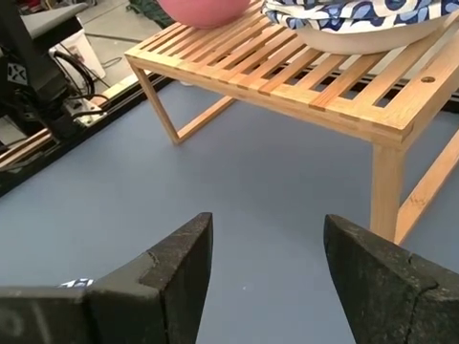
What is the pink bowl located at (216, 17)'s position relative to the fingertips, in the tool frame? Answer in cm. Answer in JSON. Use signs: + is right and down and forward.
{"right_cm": -5, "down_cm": -11, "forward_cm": 35}
